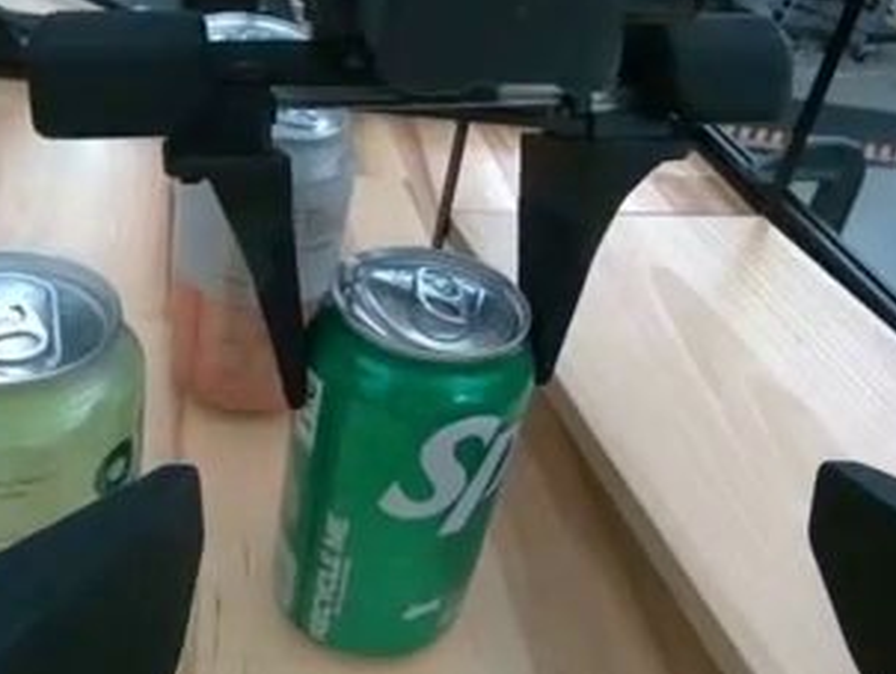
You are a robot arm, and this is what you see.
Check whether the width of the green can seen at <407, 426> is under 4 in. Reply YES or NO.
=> YES.
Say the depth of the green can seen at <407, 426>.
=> I'd estimate 10.1 in.
